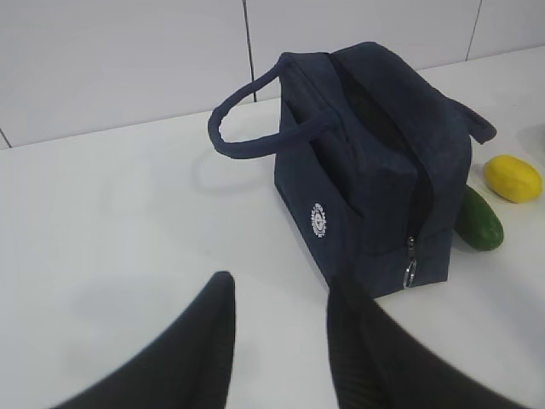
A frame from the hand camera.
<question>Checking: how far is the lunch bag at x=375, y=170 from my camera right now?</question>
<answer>33.1 cm.</answer>
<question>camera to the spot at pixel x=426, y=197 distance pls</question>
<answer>34.5 cm.</answer>
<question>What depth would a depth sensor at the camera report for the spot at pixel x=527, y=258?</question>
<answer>46.7 cm.</answer>
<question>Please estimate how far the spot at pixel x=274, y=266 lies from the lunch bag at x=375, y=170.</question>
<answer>19.3 cm.</answer>
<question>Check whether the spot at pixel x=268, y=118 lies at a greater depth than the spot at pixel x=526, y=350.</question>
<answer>Yes.</answer>
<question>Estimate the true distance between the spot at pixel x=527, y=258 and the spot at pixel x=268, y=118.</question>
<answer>40.9 cm.</answer>
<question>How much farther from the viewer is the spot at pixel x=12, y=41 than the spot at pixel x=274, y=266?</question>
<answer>8.1 cm.</answer>
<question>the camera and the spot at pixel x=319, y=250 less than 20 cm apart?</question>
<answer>No.</answer>
